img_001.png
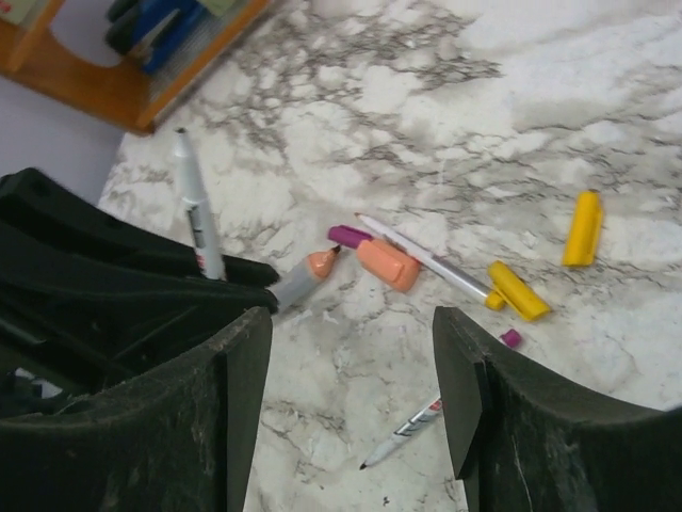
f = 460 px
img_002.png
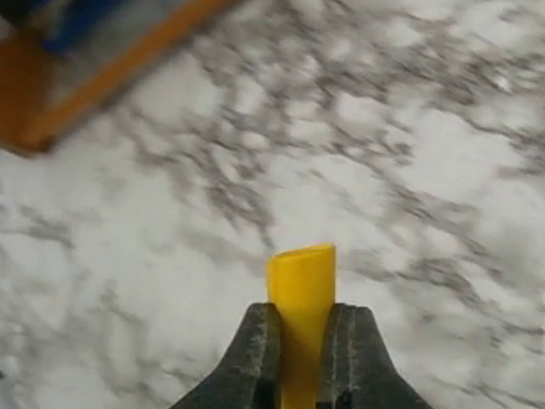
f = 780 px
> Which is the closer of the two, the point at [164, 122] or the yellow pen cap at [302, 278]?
yellow pen cap at [302, 278]
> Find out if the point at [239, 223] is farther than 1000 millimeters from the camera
no
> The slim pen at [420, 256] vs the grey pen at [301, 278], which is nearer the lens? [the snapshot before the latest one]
slim pen
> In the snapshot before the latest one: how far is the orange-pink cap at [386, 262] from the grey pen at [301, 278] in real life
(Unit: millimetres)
82
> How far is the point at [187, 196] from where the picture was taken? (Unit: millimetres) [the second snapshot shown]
478
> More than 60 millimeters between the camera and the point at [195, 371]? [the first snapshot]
yes
